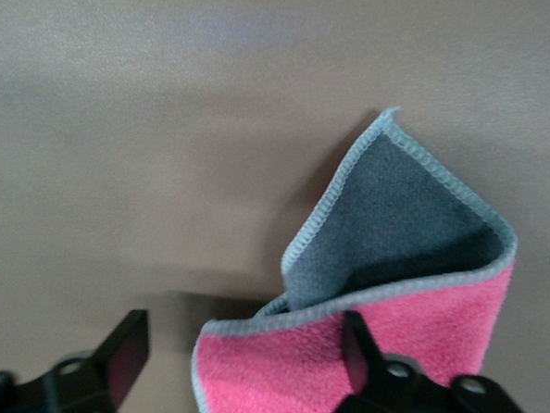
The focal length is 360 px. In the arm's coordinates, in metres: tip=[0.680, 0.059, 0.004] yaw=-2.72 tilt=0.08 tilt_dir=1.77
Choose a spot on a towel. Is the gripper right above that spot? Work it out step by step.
Towel: at (381, 256)
Spot straight below the gripper: (249, 322)
Offset right in the image ≈ 0.061 m
Offset up in the image ≈ 0.029 m
Image right, in the arm's axes = (cos(yaw), sin(yaw)) = (cos(-2.72), sin(-2.72)) = (-0.912, -0.409)
Image up, in the arm's axes = (-sin(yaw), cos(yaw)) = (0.409, -0.912)
Move = offset right × image right + offset up × image up = 0.061 × (-0.912, -0.409) + 0.029 × (0.409, -0.912) = (-0.044, -0.051) m
Goal = tip + move = (0.680, 0.059) + (-0.044, -0.051) = (0.636, 0.008) m
Length of the move = √((-0.044)² + (-0.051)²) = 0.067 m
Lined up (within 0.02 m)? 0.067 ≥ 0.02, so no
